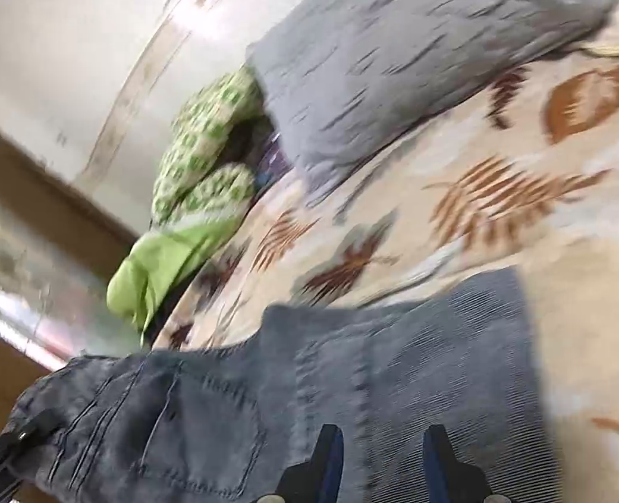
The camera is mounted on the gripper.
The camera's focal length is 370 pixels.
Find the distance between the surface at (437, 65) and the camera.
40.9 centimeters
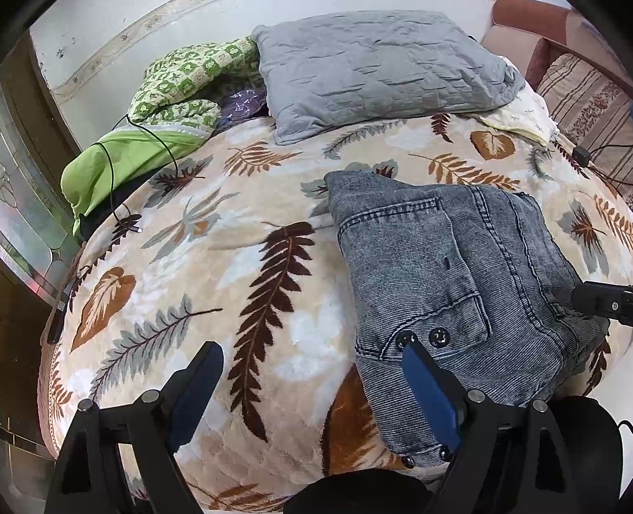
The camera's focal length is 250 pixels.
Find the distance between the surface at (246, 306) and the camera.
22.5 centimeters
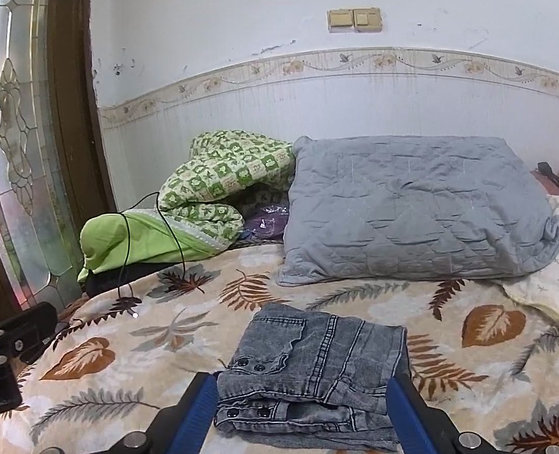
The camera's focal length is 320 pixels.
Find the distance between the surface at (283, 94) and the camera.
100.5 centimeters
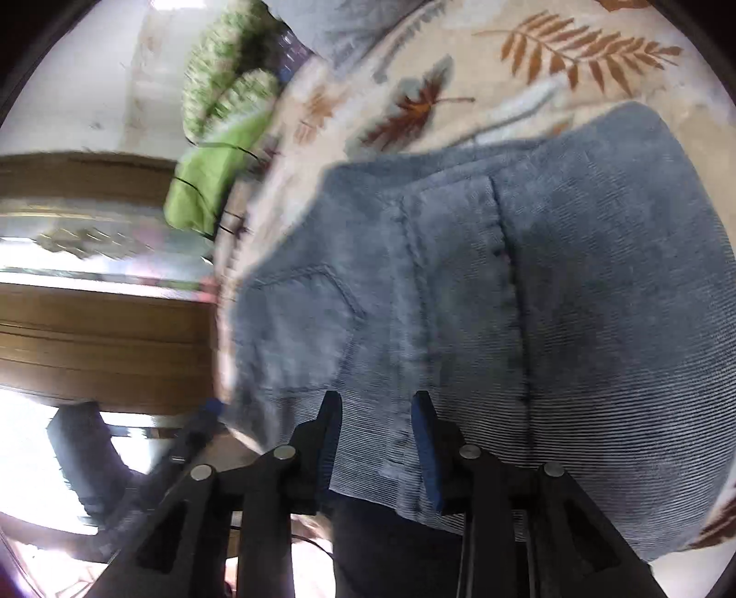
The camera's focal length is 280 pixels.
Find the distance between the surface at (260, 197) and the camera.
47.0 centimeters
